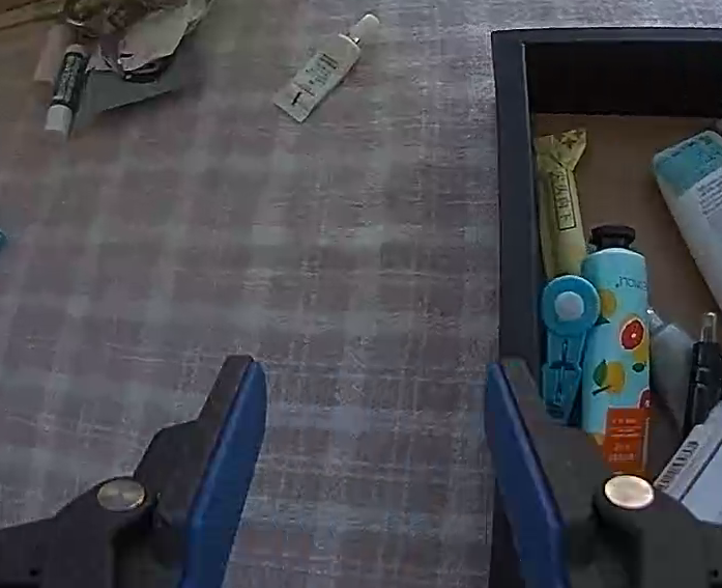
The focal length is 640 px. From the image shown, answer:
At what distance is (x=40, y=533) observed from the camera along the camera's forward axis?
77mm

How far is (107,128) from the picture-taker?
340 mm

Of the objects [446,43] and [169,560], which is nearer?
[169,560]

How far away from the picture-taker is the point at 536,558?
80 millimetres

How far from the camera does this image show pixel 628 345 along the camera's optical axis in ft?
0.676

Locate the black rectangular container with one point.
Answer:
[512, 243]

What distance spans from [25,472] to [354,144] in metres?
0.228

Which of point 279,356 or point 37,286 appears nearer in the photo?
point 279,356

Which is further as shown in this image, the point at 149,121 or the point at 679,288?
the point at 149,121

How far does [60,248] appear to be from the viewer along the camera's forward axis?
1.031ft

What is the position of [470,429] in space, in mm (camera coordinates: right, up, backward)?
(42, -53, -240)

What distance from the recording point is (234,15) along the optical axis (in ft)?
1.155

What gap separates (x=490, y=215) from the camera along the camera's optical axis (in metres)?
0.271

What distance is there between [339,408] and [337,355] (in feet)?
0.073

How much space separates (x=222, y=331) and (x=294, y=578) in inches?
4.36

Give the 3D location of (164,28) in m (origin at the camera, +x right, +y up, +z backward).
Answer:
(-0.117, 0.153, -0.338)

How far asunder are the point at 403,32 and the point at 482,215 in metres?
0.119

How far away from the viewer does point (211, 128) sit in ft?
1.056
